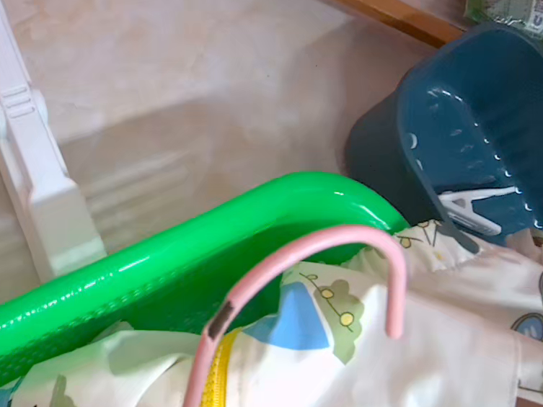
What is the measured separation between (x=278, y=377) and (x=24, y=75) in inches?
7.85

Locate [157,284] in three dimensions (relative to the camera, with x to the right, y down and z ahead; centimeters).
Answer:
(-5.4, 3.7, 22.7)

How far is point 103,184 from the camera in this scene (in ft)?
0.98

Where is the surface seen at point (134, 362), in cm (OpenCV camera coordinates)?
(-5.4, 6.0, 18.6)

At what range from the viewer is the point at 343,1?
17.22 inches

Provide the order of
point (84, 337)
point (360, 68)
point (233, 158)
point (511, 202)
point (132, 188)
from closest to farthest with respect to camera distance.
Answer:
1. point (84, 337)
2. point (132, 188)
3. point (233, 158)
4. point (360, 68)
5. point (511, 202)

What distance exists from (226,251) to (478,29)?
0.28 meters

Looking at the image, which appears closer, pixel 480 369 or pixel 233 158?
pixel 480 369

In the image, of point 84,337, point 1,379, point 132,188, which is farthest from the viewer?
point 132,188

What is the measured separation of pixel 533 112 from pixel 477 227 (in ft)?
0.30

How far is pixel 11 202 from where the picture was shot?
0.26m

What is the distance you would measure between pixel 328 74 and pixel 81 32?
0.650ft

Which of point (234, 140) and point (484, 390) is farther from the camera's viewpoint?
point (234, 140)

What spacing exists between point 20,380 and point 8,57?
6.51 inches

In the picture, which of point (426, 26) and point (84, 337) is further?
point (426, 26)

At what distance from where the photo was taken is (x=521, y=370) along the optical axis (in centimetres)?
22.5

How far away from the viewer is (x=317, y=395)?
212mm

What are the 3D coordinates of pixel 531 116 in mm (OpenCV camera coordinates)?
(185, -61, 466)

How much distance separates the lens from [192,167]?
338 millimetres

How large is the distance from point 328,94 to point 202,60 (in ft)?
0.35

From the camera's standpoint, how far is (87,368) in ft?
0.60

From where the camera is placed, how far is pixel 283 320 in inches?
8.78

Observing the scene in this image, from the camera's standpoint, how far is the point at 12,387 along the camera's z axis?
17.6cm
